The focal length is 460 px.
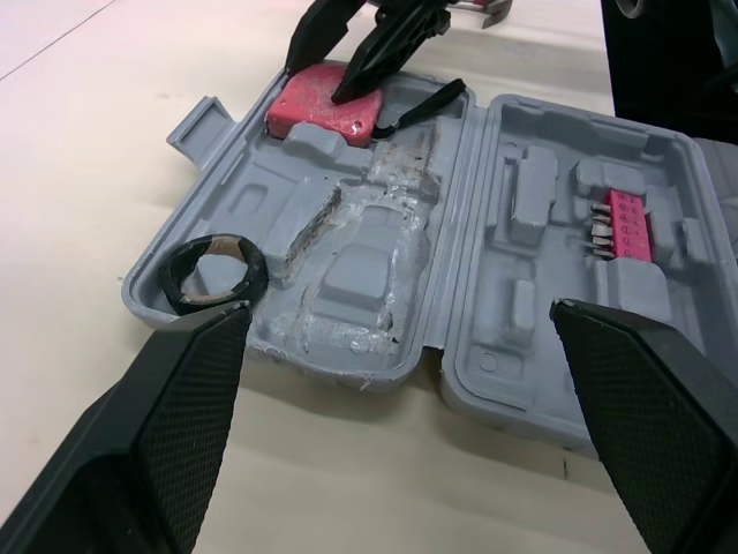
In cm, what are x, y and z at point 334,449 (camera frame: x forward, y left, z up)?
(16.3, 1.2, -6.4)

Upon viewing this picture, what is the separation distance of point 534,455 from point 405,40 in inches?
8.51

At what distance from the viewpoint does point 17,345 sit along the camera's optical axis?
0.616ft

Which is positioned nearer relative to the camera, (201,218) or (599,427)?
(599,427)

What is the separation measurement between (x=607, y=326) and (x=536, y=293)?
0.121 meters

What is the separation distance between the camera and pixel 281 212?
214mm

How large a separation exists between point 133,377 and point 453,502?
126 millimetres

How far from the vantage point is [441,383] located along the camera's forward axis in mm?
166

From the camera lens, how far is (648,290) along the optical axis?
185 millimetres

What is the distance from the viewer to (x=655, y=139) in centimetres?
25.3

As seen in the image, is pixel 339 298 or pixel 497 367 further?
pixel 339 298

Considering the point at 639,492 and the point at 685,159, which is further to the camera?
the point at 685,159

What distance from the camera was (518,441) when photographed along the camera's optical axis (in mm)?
166

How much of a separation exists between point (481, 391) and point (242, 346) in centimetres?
9.3

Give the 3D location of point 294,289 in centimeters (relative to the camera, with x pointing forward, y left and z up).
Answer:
(19.7, 3.2, -0.6)

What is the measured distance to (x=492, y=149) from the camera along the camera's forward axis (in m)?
0.241

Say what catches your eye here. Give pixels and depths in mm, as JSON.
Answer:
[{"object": "open grey tool case", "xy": [369, 264], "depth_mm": 205}]

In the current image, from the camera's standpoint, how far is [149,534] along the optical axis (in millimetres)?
63
